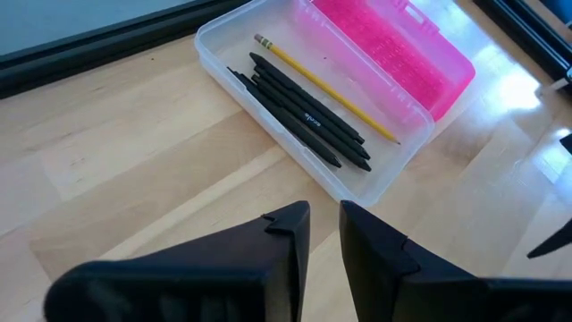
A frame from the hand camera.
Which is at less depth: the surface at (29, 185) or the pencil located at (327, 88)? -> surface at (29, 185)
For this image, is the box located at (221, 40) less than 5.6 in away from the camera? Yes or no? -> No.
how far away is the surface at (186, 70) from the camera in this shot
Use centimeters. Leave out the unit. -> 27.4
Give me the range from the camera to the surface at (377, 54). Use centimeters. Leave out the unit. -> 35.6
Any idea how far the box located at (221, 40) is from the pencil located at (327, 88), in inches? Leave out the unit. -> 4.6
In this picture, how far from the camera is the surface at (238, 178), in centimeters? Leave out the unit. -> 24.3
